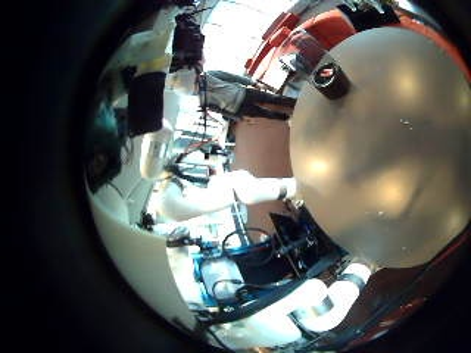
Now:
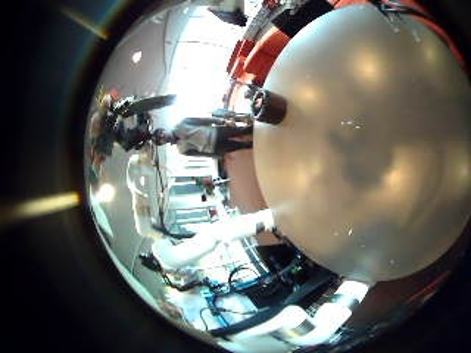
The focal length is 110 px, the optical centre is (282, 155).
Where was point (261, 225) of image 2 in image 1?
[284, 192]
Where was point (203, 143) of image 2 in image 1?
[228, 100]
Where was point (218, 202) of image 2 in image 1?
[219, 163]
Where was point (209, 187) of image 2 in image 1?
[214, 147]
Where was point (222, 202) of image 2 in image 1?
[223, 164]
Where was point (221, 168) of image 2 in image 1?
[231, 131]
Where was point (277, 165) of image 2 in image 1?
[321, 138]
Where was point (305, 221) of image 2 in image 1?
[337, 196]
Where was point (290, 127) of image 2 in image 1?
[348, 107]
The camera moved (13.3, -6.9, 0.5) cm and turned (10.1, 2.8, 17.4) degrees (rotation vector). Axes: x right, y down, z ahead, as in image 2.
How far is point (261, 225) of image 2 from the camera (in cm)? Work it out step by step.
Same point in image 1: (284, 192)
Lens distortion: too large to triangulate
Depth ~ 41.8 cm
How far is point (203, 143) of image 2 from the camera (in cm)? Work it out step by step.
Same point in image 1: (228, 100)
Lens distortion: too large to triangulate
Depth ~ 114.5 cm
